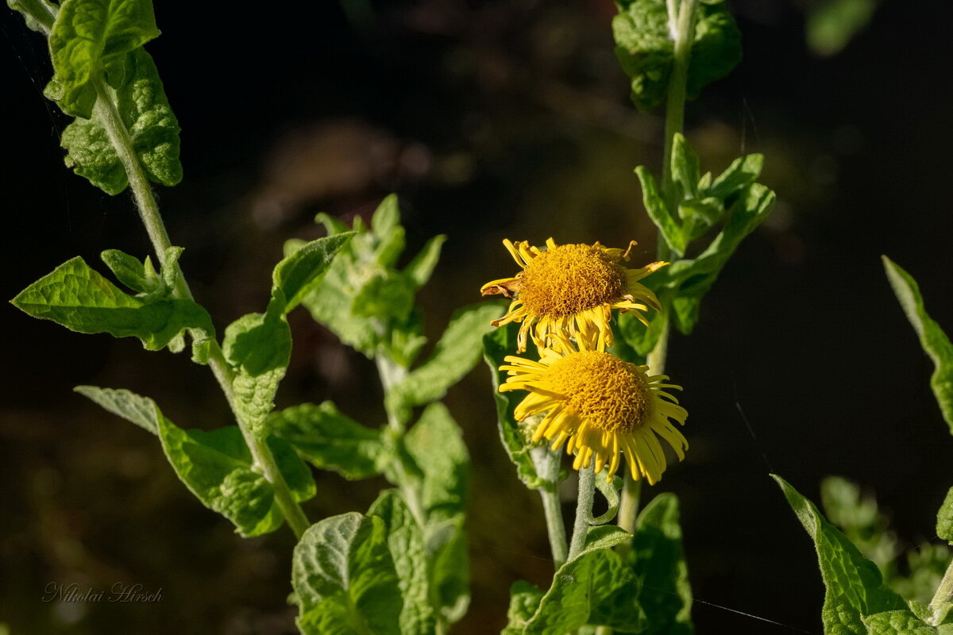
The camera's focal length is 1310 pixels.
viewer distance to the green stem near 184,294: 165 millimetres
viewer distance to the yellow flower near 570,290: 161 millimetres
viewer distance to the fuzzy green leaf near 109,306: 157 millimetres
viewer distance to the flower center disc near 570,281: 161 millimetres
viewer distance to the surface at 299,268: 167 millimetres
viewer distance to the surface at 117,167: 163 millimetres
